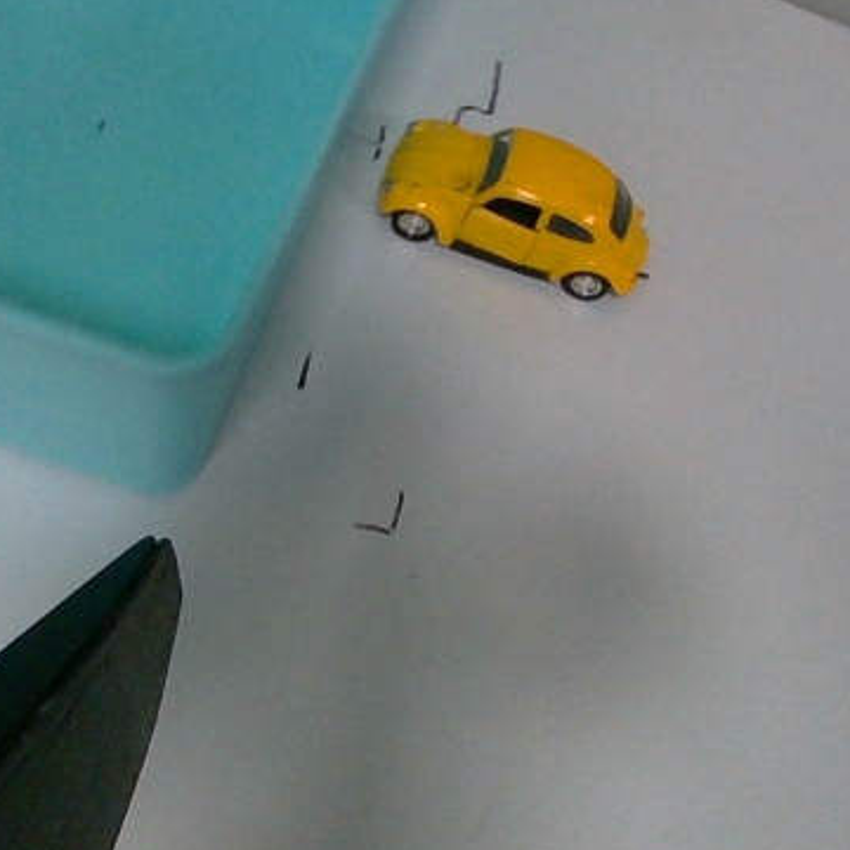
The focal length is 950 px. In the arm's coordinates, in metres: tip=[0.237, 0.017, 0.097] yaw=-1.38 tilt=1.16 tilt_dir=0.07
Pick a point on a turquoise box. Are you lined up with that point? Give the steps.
Turquoise box: at (15, 168)
Where the gripper would land if lowered straight down: (288, 817)
Gap right in the picture ≈ -0.116 m
Gap up in the picture ≈ 0.190 m
Picture right, in the arm's axes = (cos(yaw), sin(yaw)) = (cos(-1.38), sin(-1.38)) = (0.190, -0.982)
Picture up, in the arm's axes = (-sin(yaw), cos(yaw)) = (0.982, 0.190)
Move = gap right × picture right + gap up × picture up = -0.116 × (0.190, -0.982) + 0.190 × (0.982, 0.190) = (0.165, 0.150) m
Target = tip + move = (0.237, 0.017) + (0.165, 0.150) = (0.402, 0.167) m
Length of the move = √(0.165² + 0.150²) = 0.223 m
Lined up (within 0.02 m)? 0.223 ≥ 0.02, so no
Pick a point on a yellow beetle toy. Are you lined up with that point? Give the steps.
Yellow beetle toy: at (513, 208)
Where the gripper would land if lowered straight down: (288, 817)
Gap right in the picture ≈ 0.053 m
Gap up in the picture ≈ 0.197 m
Picture right, in the arm's axes = (cos(yaw), sin(yaw)) = (cos(-1.38), sin(-1.38)) = (0.190, -0.982)
Picture up, in the arm's axes = (-sin(yaw), cos(yaw)) = (0.982, 0.190)
Move = gap right × picture right + gap up × picture up = 0.053 × (0.190, -0.982) + 0.197 × (0.982, 0.190) = (0.204, -0.015) m
Target = tip + move = (0.237, 0.017) + (0.204, -0.015) = (0.441, 0.002) m
Length of the move = √(0.204² + (-0.015)²) = 0.205 m
Lined up (within 0.02 m)? 0.205 ≥ 0.02, so no
